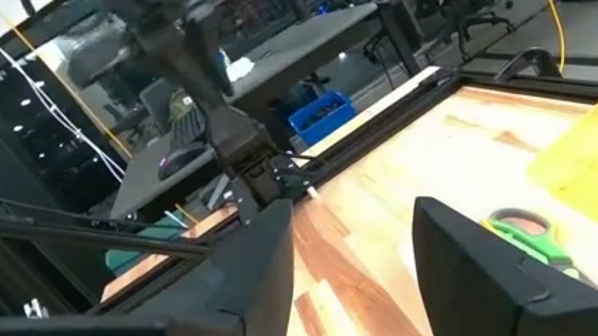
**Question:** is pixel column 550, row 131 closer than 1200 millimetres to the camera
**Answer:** yes

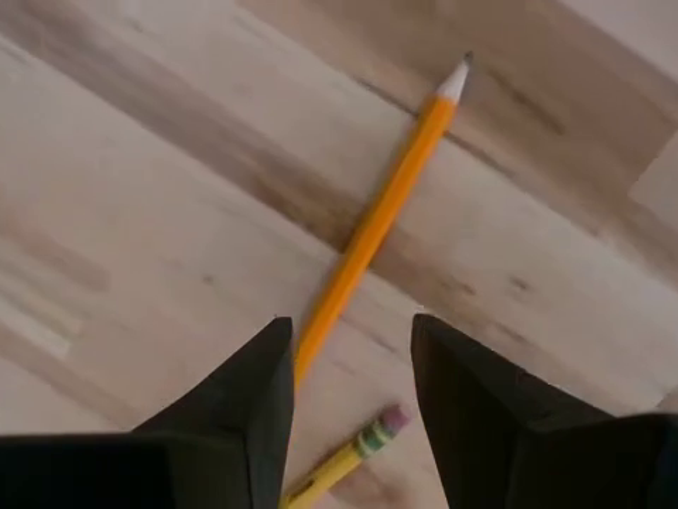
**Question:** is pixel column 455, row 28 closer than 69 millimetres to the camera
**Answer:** no

